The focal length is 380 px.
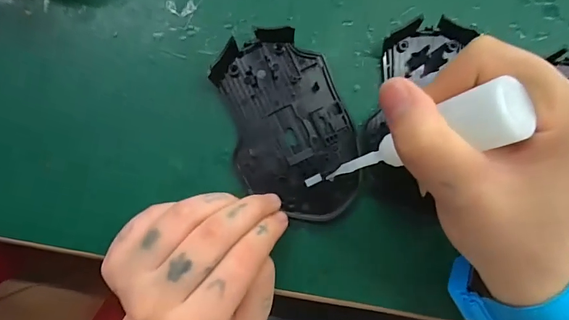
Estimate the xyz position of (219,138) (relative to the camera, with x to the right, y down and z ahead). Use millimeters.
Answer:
(-40, -13, 231)

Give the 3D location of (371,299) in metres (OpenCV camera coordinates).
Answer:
(0.053, 0.085, 0.230)

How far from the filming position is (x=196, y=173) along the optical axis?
0.747ft

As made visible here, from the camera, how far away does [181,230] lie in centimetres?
18.3

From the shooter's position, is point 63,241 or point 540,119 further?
point 63,241

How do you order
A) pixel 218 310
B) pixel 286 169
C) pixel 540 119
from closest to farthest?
1. pixel 540 119
2. pixel 218 310
3. pixel 286 169

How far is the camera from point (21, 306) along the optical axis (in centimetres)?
49.3

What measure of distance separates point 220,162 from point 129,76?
76 millimetres

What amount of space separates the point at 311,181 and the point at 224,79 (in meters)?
0.081

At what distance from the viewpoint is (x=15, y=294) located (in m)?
0.492

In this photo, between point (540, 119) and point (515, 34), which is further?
point (515, 34)

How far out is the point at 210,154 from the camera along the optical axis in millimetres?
230

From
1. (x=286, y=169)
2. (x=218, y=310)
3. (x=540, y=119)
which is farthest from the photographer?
(x=286, y=169)

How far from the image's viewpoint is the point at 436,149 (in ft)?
0.444

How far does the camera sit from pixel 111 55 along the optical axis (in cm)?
22.9

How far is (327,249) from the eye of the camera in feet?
0.761

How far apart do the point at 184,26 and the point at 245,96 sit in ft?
0.188

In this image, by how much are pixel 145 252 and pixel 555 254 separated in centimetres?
18.1

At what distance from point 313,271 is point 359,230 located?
0.038 m

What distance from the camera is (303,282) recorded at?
228mm

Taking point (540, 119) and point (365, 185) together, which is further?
point (365, 185)

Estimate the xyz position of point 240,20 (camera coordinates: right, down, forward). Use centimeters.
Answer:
(-2.7, -8.7, 23.4)
